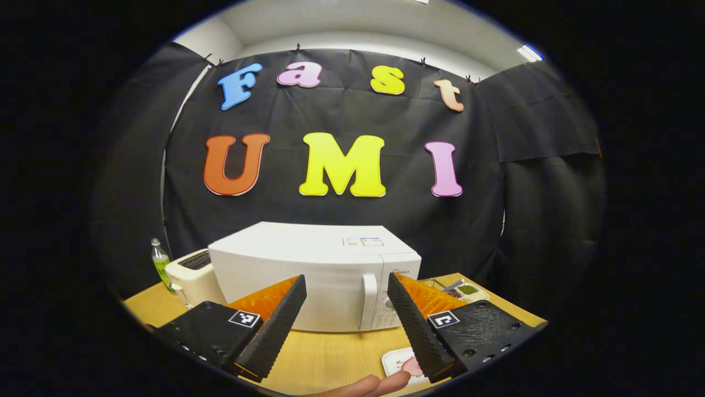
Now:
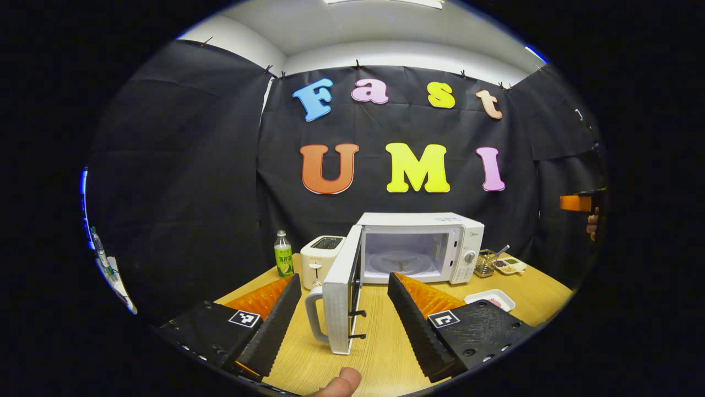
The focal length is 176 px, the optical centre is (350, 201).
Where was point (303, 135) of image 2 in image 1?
[214, 125]
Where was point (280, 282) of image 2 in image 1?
on the gripper
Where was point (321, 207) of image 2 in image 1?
[221, 211]
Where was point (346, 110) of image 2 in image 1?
[267, 95]
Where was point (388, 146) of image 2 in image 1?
[306, 137]
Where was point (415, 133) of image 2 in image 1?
[345, 121]
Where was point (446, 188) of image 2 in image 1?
[380, 192]
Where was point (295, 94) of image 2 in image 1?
[221, 80]
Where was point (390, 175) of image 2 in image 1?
[305, 173]
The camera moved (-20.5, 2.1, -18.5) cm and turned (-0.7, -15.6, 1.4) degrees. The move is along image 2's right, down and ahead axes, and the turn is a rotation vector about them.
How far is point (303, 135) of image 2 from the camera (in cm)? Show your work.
Same point in image 1: (214, 125)
Lens distortion: too large to triangulate
Estimated depth ~ 90.3 cm
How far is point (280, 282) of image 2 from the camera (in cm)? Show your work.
Same point in image 1: it moves with the camera, so can't triangulate
Estimated depth ~ 12.0 cm
